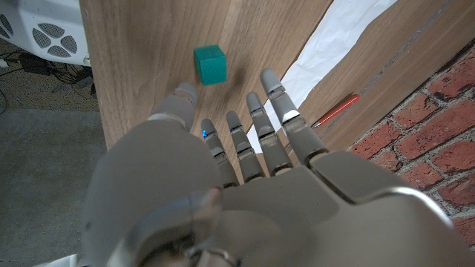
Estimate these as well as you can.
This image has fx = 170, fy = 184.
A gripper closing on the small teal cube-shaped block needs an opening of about 0.027 meters.
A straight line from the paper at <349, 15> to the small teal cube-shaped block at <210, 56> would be 0.191 meters long.
